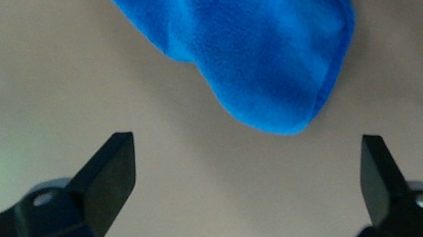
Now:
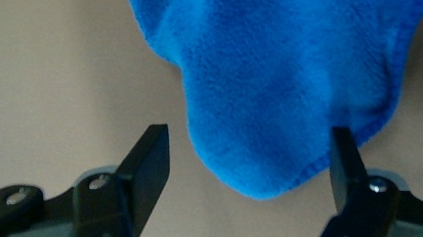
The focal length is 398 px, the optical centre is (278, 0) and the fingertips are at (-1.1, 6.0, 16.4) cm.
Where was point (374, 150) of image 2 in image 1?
[359, 59]
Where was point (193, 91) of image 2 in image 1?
[207, 72]
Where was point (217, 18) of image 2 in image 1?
[200, 12]
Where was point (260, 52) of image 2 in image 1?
[243, 23]
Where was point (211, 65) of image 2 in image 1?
[211, 48]
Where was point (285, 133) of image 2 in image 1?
[291, 75]
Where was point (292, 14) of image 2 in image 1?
out of view
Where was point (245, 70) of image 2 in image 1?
[238, 41]
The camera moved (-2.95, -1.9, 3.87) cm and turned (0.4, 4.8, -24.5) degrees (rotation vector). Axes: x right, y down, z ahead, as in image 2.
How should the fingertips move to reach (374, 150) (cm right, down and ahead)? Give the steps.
In image 1: (359, 59)
Lens distortion: small
With the camera's turn undone = (359, 59) rotated by (-0.4, -4.8, 24.5) degrees = (294, 82)
Shift in x = 294 - 374 = -80 px
Pixels from centre = 294 - 278 = 16 px
Depth = (focal length × move right - pixels from centre × move ahead) / shift = (398 × (-2.95) - 16 × 3.87) / (-80) = (-1174.1 - 61.92) / (-80) = -1236.02 / (-80) = 15.5 cm
Right of the camera = (x - centre x) × depth / focal length = (374 - 278) × 15.5 / 398 = 3.7 cm
Down from the camera = (y - centre y) × depth / focal length = (150 - 0) × 15.5 / 398 = 5.8 cm
From the fingertips = (right, down, depth) - fingertips = (3.7, 5.8, 15.5) - (-1.1, 6.0, 16.4) = (4.8, -0.2, -0.9) cm
Would the fingertips close on that exact spot? maybe
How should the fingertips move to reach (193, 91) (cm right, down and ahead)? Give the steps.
In image 1: (207, 72)
Lens distortion: small
With the camera's turn undone = (207, 72) rotated by (-0.4, -4.8, 24.5) degrees = (148, 32)
Shift in y = 32 - 91 = -59 px
Pixels from centre = 32 - 0 = 32 px
Depth = (focal length × move down - pixels from centre × move ahead) / shift = (398 × (-1.9) - 32 × 3.87) / (-59) = (-756.2 - 123.84) / (-59) = -880.04 / (-59) = 14.9 cm
Right of the camera = (x - centre x) × depth / focal length = (193 - 278) × 14.9 / 398 = -3.2 cm
Down from the camera = (y - centre y) × depth / focal length = (91 - 0) × 14.9 / 398 = 3.4 cm
From the fingertips = (right, down, depth) - fingertips = (-3.2, 3.4, 14.9) - (-1.1, 6.0, 16.4) = (-2.1, -2.6, -1.5) cm
Would the fingertips close on that exact spot? no
